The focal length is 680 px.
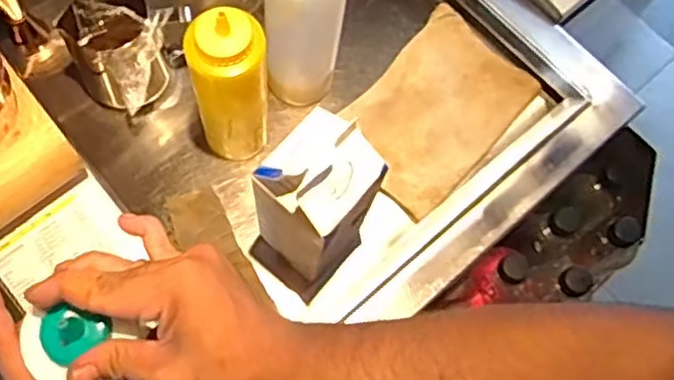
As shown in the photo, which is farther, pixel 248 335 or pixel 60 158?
pixel 60 158

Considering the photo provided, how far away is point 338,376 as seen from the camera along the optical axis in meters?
0.383

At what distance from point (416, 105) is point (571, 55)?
178 millimetres

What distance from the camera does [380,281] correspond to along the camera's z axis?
652mm

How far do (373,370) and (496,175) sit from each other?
1.149ft

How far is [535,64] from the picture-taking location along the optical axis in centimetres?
72.1

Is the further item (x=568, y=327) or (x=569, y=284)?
(x=569, y=284)

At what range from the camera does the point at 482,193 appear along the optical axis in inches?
26.54

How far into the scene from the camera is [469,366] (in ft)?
1.240

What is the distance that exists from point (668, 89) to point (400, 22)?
1139 mm

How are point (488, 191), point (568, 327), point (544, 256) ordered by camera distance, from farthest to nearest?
point (544, 256), point (488, 191), point (568, 327)

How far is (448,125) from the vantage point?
2.290 ft

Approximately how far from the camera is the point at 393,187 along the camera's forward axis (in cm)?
67.7

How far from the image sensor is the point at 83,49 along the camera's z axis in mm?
599

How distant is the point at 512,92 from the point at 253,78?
30.2 centimetres

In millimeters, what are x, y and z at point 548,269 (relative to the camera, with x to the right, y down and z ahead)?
(230, 86, 767)

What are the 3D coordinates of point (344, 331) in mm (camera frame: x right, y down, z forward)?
(4, 82, 403)

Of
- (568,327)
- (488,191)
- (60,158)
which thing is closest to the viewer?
(568,327)

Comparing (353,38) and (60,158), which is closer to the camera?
(60,158)

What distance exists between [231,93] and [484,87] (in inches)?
11.45

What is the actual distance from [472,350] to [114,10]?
1.407 ft

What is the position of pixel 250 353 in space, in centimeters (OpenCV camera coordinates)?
(-4.7, 8.8, 37.4)

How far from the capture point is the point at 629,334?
0.360 m
